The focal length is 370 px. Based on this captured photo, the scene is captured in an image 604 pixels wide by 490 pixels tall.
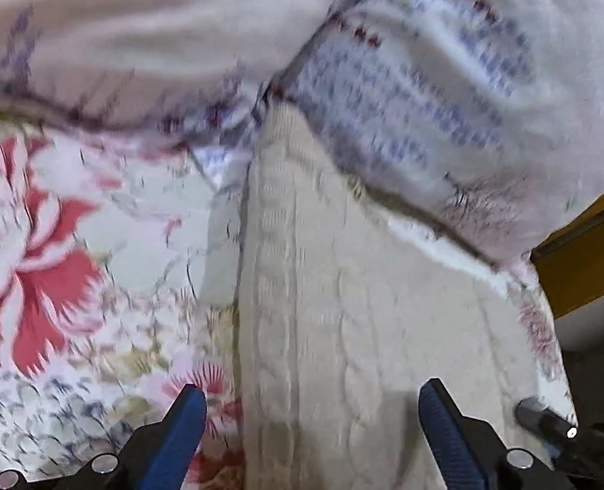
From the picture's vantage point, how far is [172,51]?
5.63 inches

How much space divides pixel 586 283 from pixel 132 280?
1.751 meters

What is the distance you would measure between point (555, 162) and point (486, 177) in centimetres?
7.6

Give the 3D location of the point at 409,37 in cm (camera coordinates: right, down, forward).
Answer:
(6.6, -13.5, 20.4)

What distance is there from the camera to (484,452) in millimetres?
73

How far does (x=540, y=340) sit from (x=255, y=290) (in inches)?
18.98

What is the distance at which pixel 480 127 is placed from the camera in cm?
25.0

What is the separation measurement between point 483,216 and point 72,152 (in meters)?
0.338

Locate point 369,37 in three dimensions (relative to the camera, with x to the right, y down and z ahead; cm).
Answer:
(4.1, -13.4, 20.7)

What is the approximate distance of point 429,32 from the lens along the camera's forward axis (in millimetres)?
198

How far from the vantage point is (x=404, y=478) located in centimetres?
11.5

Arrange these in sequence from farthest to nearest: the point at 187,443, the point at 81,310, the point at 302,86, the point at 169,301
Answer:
the point at 302,86, the point at 169,301, the point at 81,310, the point at 187,443

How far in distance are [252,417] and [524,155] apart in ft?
0.964

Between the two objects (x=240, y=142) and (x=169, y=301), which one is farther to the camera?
(x=240, y=142)

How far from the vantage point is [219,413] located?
0.137 meters

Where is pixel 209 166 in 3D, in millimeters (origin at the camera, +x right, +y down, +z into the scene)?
(-52, -45, 202)

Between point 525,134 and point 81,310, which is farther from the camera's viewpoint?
point 525,134

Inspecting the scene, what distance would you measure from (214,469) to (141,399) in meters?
0.040

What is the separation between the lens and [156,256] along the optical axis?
0.152 m

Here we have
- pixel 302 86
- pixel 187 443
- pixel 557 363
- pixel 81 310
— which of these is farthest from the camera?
pixel 557 363

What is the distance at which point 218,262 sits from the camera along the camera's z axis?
17.2 cm

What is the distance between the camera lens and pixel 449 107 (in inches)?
9.41

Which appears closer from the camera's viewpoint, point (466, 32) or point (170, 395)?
point (170, 395)
